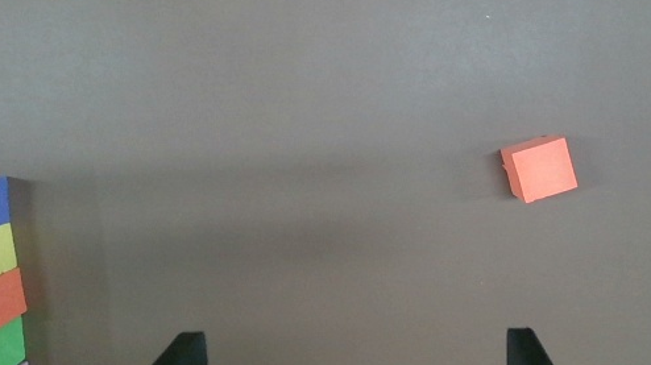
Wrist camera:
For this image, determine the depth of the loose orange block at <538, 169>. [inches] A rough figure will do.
22 in

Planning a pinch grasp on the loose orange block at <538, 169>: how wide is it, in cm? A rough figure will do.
7 cm

